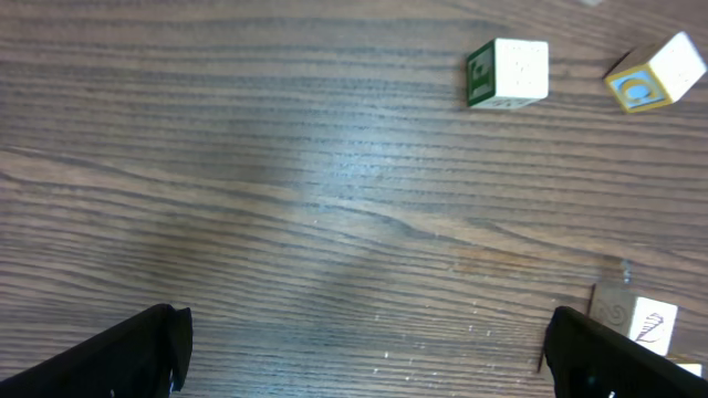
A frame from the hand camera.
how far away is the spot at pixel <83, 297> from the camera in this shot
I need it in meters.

0.172 m

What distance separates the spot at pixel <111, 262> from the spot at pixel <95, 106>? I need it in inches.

3.0 in

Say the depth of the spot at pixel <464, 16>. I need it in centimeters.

21.1 cm

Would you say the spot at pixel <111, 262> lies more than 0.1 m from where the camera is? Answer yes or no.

yes

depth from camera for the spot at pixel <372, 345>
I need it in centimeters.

20.3 cm

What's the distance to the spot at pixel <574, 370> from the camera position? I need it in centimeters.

8.2 cm

